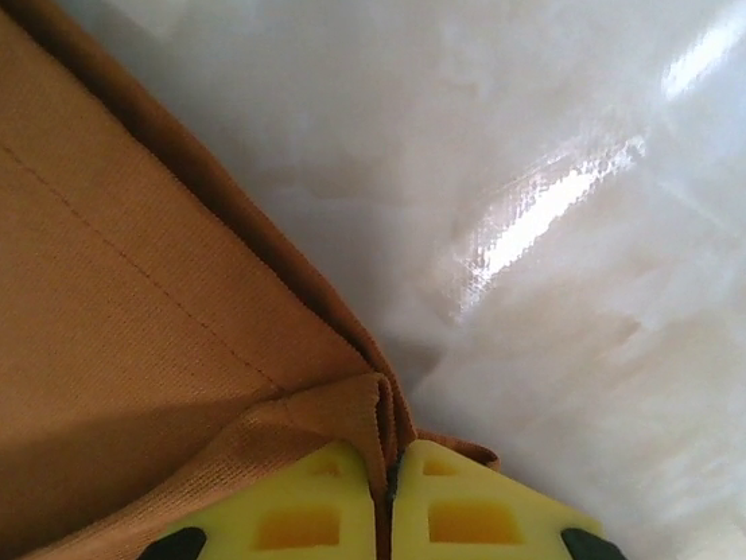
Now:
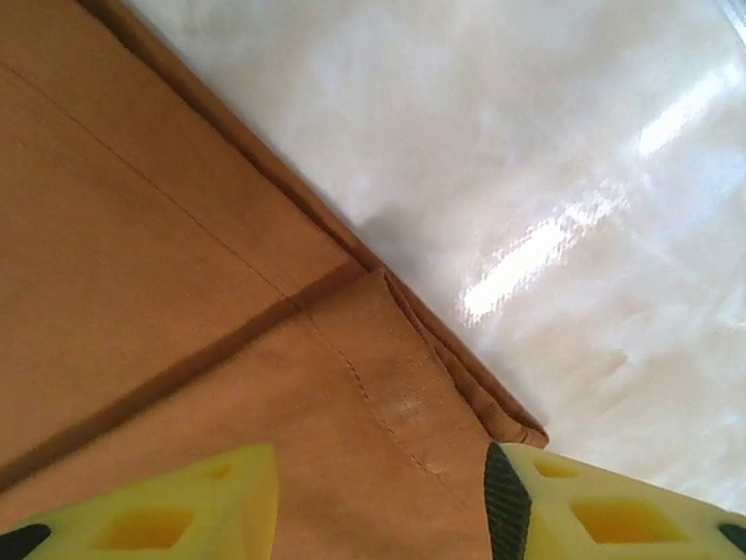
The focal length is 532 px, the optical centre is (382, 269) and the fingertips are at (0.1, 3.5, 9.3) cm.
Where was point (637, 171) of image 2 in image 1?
[650, 95]
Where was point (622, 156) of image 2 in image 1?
[630, 77]
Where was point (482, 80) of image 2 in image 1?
out of view
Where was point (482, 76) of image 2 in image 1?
out of view
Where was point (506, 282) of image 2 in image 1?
[490, 239]
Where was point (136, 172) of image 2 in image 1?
out of view
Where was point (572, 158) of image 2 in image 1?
[564, 79]
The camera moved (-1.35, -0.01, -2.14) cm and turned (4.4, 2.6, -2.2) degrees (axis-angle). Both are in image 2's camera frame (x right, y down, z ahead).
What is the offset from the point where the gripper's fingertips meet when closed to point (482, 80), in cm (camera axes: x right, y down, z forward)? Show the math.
Same point in image 1: out of view, so can't triangulate
Depth: about 10.9 cm
Right of the camera = (x - centre x) * depth / focal length = (482 - 382) * 10.9 / 532 = 2.0 cm
Down from the camera = (y - centre y) * depth / focal length = (80 - 269) * 10.9 / 532 = -3.9 cm
From the fingertips = (right, down, depth) - fingertips = (2.0, -3.9, 10.9) - (0.1, 3.5, 9.3) = (1.9, -7.4, 1.6) cm
Would closing now pinch that exact spot? no
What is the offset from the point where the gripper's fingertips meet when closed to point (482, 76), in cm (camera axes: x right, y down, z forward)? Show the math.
Same point in image 1: out of view, so can't triangulate
Depth: about 10.9 cm
Right of the camera = (x - centre x) * depth / focal length = (482 - 382) * 10.9 / 532 = 2.0 cm
Down from the camera = (y - centre y) * depth / focal length = (76 - 269) * 10.9 / 532 = -4.0 cm
From the fingertips = (right, down, depth) - fingertips = (2.0, -4.0, 10.9) - (0.1, 3.5, 9.3) = (1.9, -7.5, 1.6) cm
Would closing now pinch that exact spot? no
